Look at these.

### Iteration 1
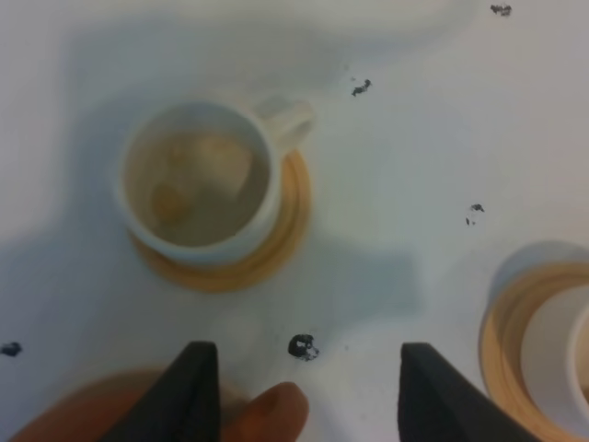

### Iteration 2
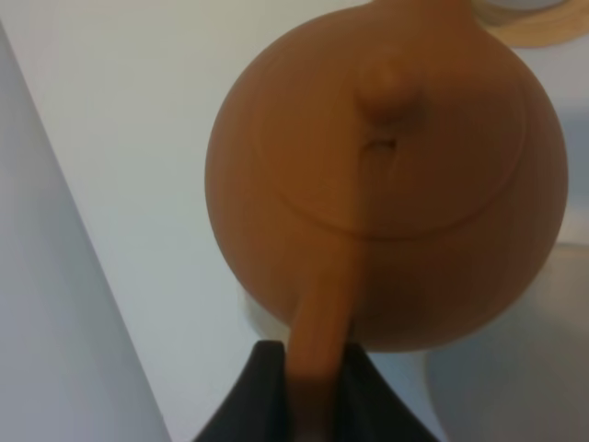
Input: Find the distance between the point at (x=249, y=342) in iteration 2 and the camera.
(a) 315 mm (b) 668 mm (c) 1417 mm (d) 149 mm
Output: a
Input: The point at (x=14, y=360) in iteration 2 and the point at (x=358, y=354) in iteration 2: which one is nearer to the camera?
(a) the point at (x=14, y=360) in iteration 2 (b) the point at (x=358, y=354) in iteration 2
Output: b
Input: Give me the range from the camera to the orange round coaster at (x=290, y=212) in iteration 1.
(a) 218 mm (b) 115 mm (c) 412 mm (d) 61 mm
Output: a
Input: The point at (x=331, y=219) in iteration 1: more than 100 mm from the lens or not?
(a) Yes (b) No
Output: a
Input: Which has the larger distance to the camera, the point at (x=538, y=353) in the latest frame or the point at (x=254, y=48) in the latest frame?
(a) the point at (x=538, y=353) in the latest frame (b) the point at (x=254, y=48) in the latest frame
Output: b
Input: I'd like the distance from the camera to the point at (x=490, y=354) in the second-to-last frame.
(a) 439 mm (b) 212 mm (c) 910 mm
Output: b
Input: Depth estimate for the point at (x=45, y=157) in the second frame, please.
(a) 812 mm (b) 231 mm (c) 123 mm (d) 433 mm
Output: d
